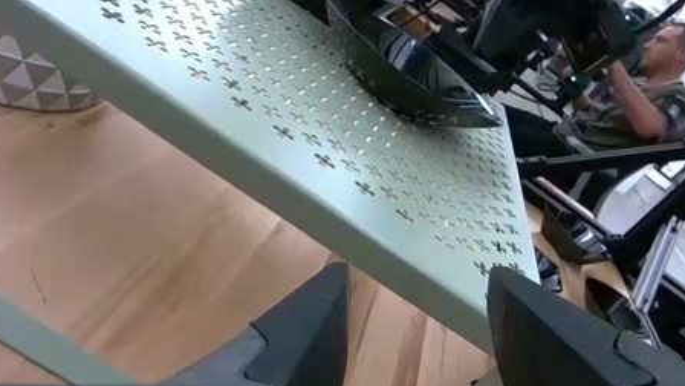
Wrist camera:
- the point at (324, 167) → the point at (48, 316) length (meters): 0.161
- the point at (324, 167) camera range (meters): 0.162
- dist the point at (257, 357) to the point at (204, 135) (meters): 0.094
